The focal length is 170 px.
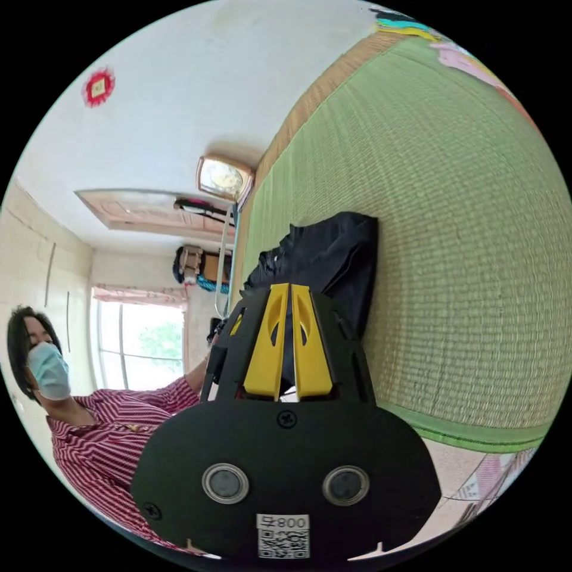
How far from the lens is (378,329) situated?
0.696 feet

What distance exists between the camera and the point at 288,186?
0.534 metres

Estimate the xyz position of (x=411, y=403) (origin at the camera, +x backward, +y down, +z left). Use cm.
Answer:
(-14.4, 13.4, -14.6)

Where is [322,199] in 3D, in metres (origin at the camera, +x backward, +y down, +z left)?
(-0.360, -0.216, -0.077)

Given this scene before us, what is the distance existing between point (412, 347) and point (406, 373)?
3.3 cm

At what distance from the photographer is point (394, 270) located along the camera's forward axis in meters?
0.203

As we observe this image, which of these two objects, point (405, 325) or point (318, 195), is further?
point (318, 195)

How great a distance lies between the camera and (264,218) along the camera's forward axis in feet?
2.421

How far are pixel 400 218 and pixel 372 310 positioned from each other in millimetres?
139

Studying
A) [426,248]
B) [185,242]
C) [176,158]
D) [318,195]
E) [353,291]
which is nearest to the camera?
[426,248]

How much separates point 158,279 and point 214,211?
2306 mm

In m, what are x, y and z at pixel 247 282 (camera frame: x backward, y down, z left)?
(-0.768, -0.040, 0.198)

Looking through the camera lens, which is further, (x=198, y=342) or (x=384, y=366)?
(x=198, y=342)

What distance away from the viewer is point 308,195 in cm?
41.7

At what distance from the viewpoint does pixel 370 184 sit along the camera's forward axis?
0.786 feet

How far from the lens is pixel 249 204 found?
1.044m

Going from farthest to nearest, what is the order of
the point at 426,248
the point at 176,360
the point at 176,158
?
the point at 176,360
the point at 176,158
the point at 426,248

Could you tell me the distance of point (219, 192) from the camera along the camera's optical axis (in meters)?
1.185

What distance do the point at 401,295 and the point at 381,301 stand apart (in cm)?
3.0

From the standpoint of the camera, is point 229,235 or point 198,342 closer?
point 229,235

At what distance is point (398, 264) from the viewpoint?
19.8 centimetres

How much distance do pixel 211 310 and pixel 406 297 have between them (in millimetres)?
3456

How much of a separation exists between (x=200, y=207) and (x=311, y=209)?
1.434 m
